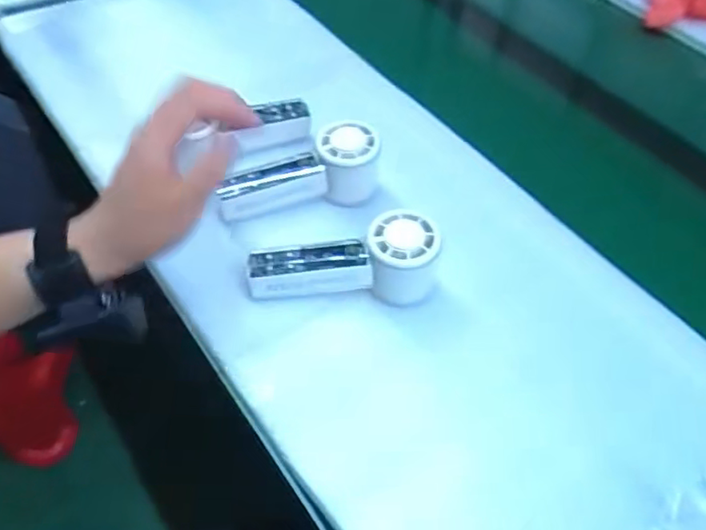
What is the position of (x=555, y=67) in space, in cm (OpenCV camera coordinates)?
(25.7, -25.1, 76.6)

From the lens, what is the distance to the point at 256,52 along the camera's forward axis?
0.722 m

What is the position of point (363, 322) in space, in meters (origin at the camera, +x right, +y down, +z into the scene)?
(0.008, 0.046, 0.487)

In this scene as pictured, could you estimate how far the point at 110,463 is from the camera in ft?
3.801

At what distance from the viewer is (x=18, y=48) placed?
0.642 m

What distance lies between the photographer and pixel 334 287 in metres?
0.481

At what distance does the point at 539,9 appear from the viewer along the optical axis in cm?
98.5

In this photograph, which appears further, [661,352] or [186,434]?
[186,434]

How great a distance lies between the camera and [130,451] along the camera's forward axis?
117.4cm

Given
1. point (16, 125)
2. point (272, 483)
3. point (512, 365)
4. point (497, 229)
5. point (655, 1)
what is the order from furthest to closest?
point (272, 483) → point (655, 1) → point (16, 125) → point (497, 229) → point (512, 365)

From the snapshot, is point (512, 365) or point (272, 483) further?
point (272, 483)

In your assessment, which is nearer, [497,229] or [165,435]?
[497,229]

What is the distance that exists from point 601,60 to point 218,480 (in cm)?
99.6

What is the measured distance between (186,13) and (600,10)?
0.572 meters

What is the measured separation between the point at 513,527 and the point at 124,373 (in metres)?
0.968

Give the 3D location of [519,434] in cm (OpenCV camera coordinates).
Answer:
(12.3, 12.5, 44.4)

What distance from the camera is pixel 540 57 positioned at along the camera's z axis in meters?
0.781

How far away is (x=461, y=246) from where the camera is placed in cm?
54.0

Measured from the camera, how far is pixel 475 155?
0.603m

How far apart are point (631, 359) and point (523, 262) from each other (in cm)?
12.0

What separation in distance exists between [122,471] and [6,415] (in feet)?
0.804

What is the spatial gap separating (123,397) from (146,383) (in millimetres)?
52

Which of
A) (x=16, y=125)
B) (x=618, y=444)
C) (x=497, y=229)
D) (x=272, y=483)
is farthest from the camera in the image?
(x=272, y=483)
